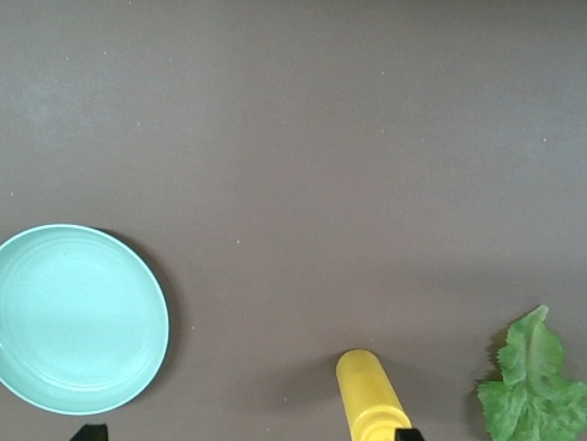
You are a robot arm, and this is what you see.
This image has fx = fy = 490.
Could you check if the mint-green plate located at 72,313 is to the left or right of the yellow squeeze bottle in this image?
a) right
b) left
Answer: b
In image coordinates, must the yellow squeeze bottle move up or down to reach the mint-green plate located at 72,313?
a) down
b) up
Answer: b
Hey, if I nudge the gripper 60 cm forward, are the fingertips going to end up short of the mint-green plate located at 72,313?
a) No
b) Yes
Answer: a
